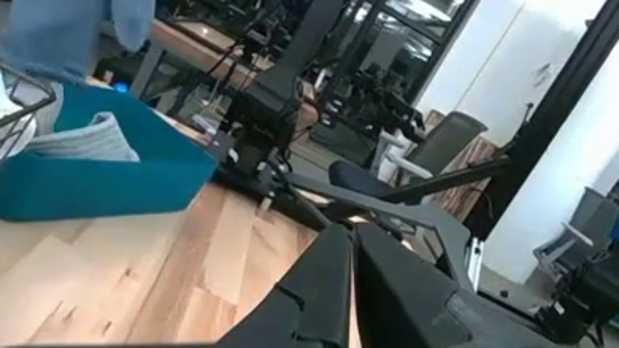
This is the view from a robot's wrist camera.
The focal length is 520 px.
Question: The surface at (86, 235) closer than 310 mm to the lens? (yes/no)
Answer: No.

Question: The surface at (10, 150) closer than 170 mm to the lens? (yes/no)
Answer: No.

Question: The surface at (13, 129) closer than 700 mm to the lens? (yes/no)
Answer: Yes.

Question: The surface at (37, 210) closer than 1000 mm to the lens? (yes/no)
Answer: Yes.

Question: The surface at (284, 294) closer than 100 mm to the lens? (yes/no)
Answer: Yes.

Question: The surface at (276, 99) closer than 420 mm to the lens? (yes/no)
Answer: No.

